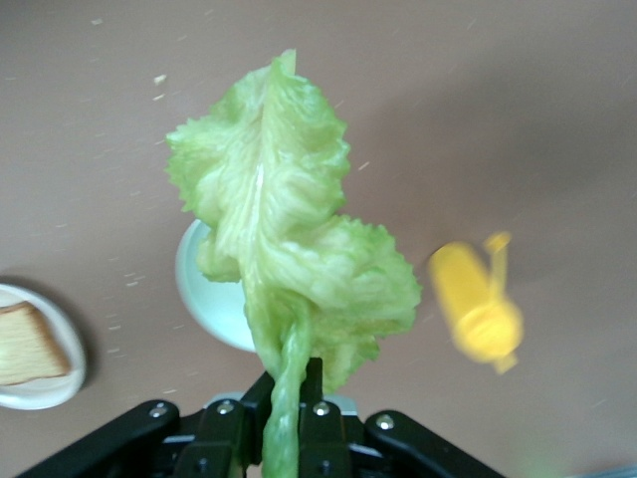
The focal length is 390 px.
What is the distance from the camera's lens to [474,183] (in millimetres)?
407

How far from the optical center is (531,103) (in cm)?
37.3

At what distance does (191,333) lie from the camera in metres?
0.504

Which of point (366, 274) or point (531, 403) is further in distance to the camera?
point (531, 403)

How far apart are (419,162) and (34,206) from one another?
45.0cm

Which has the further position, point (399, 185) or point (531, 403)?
point (531, 403)

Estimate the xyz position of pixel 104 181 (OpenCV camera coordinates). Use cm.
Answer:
(-24.8, -6.7, 43.7)

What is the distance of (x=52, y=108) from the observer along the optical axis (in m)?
0.411

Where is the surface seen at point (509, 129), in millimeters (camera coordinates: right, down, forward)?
(189, -111, 384)

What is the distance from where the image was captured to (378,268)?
14.0 centimetres

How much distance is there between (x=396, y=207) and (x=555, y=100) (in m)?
0.184

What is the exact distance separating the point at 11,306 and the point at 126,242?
0.609 ft

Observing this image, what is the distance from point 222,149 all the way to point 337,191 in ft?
0.145

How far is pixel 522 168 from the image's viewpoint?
15.63 inches

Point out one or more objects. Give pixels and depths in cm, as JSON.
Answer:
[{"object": "leaf", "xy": [279, 228], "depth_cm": 13.1}]

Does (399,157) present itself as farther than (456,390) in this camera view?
No

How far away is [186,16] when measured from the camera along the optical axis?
0.370m

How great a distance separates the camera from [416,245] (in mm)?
438
